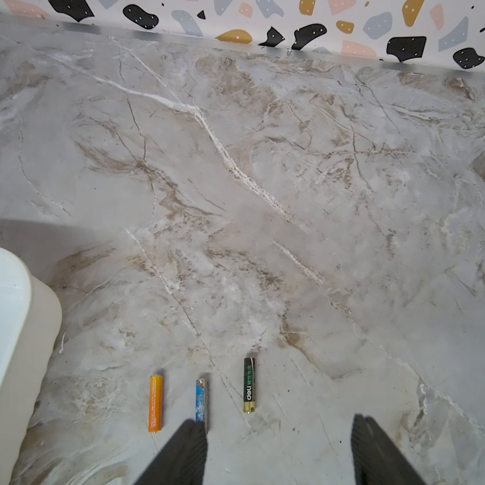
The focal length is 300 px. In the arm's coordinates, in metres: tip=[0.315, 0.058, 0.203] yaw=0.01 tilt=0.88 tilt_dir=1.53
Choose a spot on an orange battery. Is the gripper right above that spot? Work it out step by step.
Orange battery: pixel (155, 407)
Going straight down, the gripper lands at: (269, 415)
Error right in the image: about -0.099 m
Error up in the image: about 0.006 m
Image right, in the arm's axes = (cos(yaw), sin(yaw)) = (cos(0.01), sin(0.01)) = (1.000, 0.010)
Image up, in the arm's axes = (-sin(yaw), cos(yaw)) = (-0.010, 1.000)
Move = error right * image right + error up * image up = -0.099 * (1.000, 0.010) + 0.006 * (-0.010, 1.000) = (-0.099, 0.005) m
New position = tip + move = (0.315, 0.058) + (-0.099, 0.005) = (0.216, 0.063) m
Distance to move = sqrt((-0.099)^2 + 0.005^2) = 0.099 m
Lined up (within 0.02 m)? 0.099 >= 0.02, so no
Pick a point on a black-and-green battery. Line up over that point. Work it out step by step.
Black-and-green battery: pixel (249, 360)
Going straight down, the gripper lands at: (269, 415)
Error right in the image: about -0.021 m
Error up in the image: about 0.044 m
Image right, in the arm's axes = (cos(yaw), sin(yaw)) = (cos(0.01), sin(0.01)) = (1.000, 0.010)
Image up, in the arm's axes = (-sin(yaw), cos(yaw)) = (-0.010, 1.000)
Move = error right * image right + error up * image up = -0.021 * (1.000, 0.010) + 0.044 * (-0.010, 1.000) = (-0.021, 0.044) m
New position = tip + move = (0.315, 0.058) + (-0.021, 0.044) = (0.294, 0.102) m
Distance to move = sqrt((-0.021)^2 + 0.044^2) = 0.049 m
Already lined up (within 0.02 m)? 0.049 >= 0.02, so no
